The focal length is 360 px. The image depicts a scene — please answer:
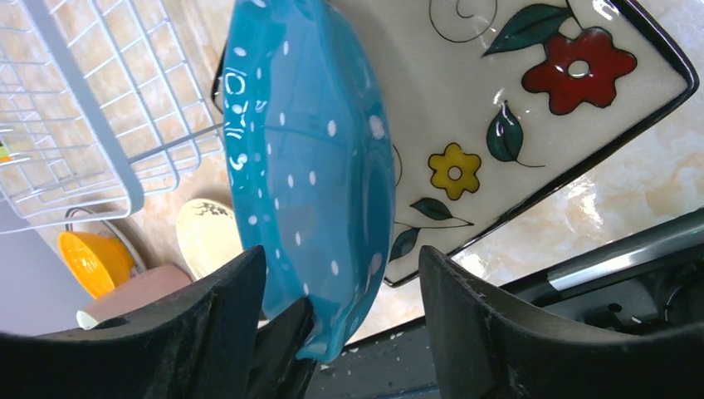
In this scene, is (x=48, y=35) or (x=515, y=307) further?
(x=48, y=35)

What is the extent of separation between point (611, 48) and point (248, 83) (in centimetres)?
19.4

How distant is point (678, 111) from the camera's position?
0.17 metres

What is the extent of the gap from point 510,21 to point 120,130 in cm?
41.4

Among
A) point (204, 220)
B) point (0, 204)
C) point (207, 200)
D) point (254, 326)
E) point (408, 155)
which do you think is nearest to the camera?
point (254, 326)

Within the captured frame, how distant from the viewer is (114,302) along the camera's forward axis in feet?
1.33

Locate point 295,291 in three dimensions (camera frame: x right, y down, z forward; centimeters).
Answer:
(-3.4, 5.4, 21.9)

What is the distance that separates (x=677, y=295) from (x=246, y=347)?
0.675 feet

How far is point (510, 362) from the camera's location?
0.07 meters

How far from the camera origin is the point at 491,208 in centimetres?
21.1

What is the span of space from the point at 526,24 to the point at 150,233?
1.592 feet

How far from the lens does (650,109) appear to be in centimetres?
15.5

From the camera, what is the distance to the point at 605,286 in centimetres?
20.8

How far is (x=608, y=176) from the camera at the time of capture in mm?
190

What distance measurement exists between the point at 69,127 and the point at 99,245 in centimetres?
15.9

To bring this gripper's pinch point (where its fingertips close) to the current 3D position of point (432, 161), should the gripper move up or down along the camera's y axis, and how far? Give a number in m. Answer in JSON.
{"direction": "up", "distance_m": 0.046}

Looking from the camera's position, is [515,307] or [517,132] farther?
[517,132]

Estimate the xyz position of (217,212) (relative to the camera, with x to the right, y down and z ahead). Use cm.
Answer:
(-14.0, 1.1, 37.2)

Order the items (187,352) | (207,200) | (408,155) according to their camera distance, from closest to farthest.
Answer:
1. (187,352)
2. (408,155)
3. (207,200)

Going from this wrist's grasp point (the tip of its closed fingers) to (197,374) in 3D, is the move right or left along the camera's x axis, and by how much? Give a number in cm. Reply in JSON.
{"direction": "left", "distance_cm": 3.0}

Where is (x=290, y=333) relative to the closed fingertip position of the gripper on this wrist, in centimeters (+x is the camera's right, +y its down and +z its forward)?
(-3.0, 5.2, 4.7)

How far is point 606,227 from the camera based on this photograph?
202 millimetres

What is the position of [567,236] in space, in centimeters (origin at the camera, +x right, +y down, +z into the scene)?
(13.0, 2.1, 21.5)

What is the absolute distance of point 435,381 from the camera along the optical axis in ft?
1.06

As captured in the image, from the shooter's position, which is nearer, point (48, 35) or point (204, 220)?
point (48, 35)

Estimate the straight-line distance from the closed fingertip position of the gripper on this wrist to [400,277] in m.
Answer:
0.13

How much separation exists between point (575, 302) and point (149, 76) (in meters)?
0.40
